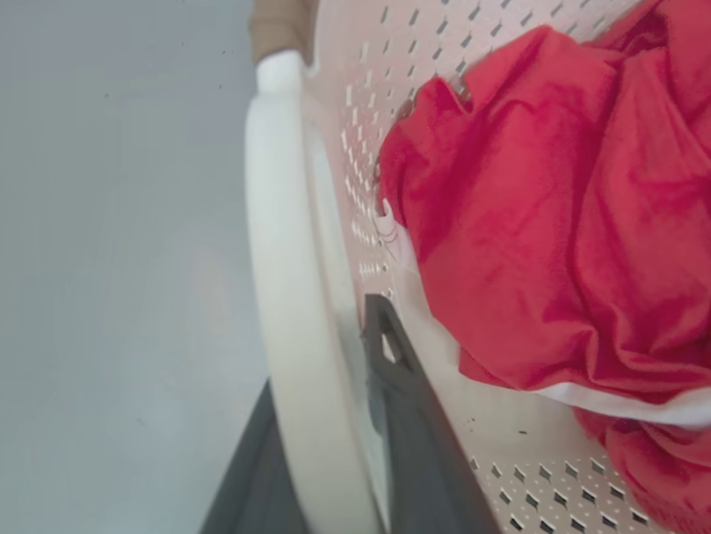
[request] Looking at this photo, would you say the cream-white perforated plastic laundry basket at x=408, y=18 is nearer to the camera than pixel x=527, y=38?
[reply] yes
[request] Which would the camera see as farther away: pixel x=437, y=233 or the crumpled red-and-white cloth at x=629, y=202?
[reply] Pixel x=437, y=233 sits farther back.
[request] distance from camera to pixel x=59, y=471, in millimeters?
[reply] 225mm.
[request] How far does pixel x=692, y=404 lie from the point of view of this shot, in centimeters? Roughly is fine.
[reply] About 14cm.
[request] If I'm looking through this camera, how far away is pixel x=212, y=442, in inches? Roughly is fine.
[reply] Pixel x=212, y=442 sits about 9in away.
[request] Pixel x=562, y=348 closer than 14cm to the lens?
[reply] no
